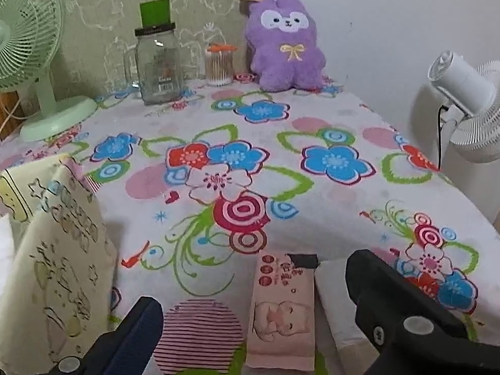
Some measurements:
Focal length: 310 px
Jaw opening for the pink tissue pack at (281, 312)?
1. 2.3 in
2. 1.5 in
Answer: 2
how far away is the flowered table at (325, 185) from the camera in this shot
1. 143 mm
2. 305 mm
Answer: 2
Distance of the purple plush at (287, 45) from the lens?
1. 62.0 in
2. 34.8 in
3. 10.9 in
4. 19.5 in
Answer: 4
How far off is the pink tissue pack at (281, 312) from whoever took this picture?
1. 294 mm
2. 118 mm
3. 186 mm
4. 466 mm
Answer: 3
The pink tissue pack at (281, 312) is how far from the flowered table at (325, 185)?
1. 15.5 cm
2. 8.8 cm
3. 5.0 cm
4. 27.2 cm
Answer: 1
